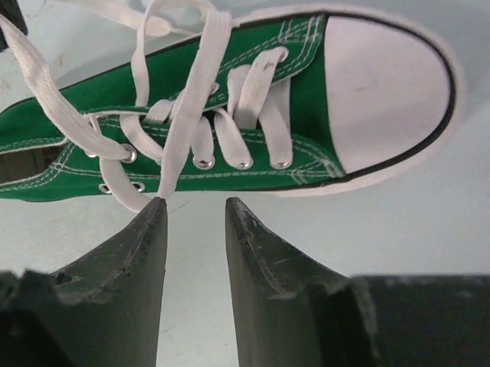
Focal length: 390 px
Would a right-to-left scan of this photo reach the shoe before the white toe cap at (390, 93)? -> No
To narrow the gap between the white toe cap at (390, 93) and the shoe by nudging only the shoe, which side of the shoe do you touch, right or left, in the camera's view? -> Left
